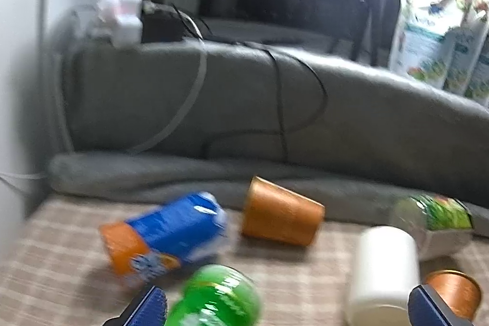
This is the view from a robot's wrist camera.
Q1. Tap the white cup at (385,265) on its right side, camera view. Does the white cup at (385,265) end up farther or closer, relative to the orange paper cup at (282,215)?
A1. closer

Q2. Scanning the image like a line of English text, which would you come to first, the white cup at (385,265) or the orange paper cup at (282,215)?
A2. the orange paper cup

